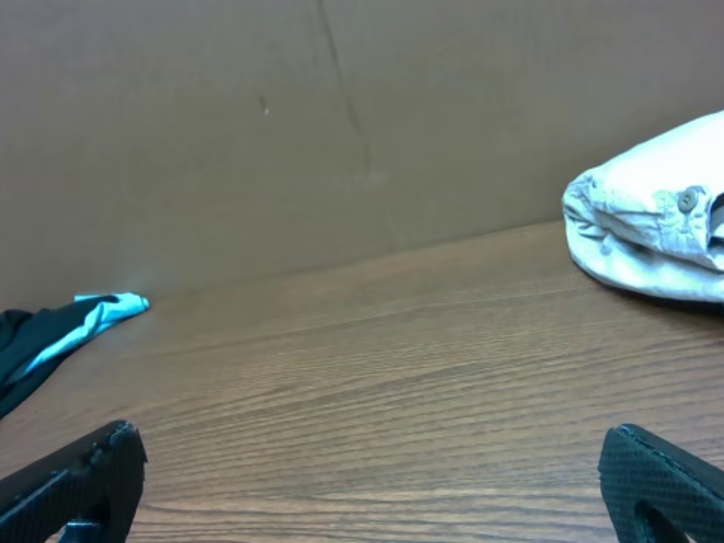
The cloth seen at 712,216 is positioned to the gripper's right.
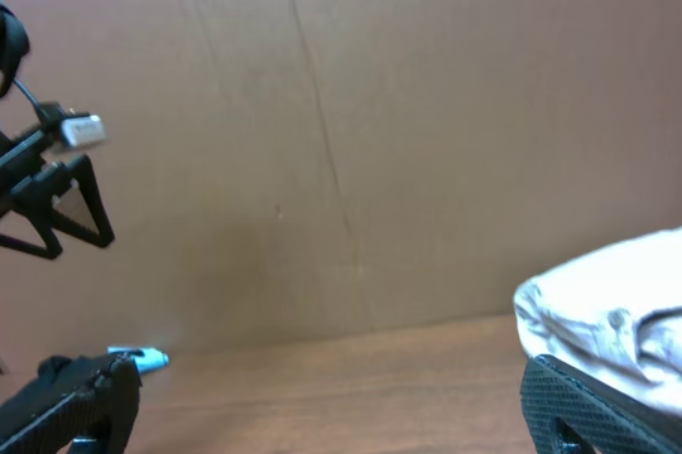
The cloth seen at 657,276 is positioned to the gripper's right.
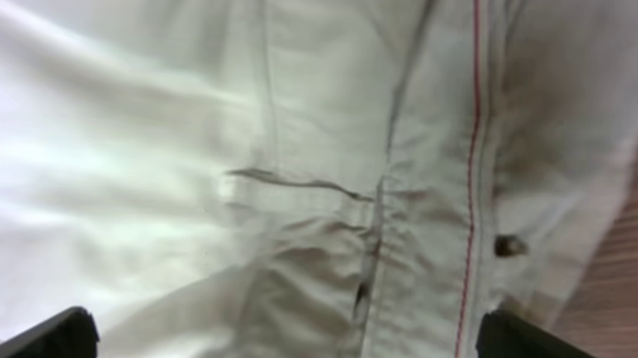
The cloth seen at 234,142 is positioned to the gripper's left.
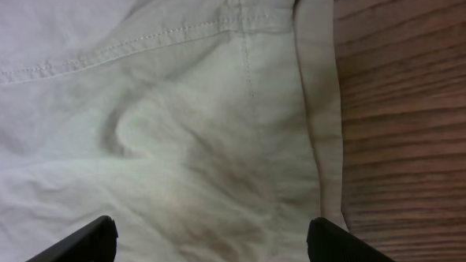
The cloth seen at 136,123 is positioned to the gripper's left.
